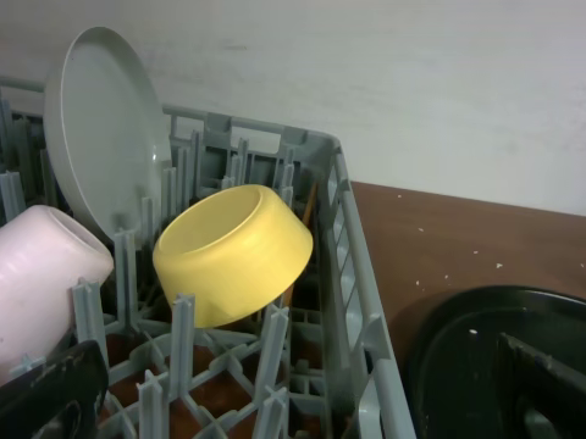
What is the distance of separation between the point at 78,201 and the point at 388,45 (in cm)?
45.3

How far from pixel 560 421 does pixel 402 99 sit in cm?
56.6

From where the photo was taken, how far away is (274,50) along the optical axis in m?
0.545

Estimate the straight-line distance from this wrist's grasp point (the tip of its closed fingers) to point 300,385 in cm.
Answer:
19.6

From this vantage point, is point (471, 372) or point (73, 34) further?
point (73, 34)

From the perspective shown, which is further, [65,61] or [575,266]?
[575,266]

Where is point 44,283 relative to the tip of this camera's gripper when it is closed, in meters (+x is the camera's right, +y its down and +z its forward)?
(-0.133, 0.000, 0.116)

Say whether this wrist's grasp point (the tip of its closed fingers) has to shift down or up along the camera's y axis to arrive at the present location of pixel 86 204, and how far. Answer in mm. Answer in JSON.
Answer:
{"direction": "up", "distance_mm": 44}

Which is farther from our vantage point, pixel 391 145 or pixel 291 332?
pixel 391 145

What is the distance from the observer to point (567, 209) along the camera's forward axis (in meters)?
0.686

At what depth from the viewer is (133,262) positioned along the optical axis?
0.902 feet

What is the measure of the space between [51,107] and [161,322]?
0.166 meters

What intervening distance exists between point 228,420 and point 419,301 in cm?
23.7

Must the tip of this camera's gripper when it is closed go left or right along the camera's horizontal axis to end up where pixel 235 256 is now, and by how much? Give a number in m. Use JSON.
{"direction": "left", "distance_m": 0.037}

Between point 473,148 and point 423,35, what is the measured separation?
19.5cm

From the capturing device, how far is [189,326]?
22.7cm

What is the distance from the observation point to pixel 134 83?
384mm

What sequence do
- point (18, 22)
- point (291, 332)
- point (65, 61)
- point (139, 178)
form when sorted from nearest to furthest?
1. point (65, 61)
2. point (291, 332)
3. point (139, 178)
4. point (18, 22)

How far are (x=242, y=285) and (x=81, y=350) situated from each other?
165mm

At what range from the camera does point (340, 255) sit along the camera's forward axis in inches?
12.60

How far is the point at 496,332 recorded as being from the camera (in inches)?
14.80

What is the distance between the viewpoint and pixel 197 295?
253mm

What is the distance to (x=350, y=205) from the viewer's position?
0.337 meters

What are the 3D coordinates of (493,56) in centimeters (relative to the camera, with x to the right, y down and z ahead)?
(28.6, -23.2, 55.4)

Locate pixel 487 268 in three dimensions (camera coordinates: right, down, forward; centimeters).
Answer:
(23.9, 6.1, 48.0)

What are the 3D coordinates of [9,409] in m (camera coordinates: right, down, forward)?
(-0.047, 0.032, 0.066)

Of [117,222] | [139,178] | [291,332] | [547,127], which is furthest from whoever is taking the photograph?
[547,127]
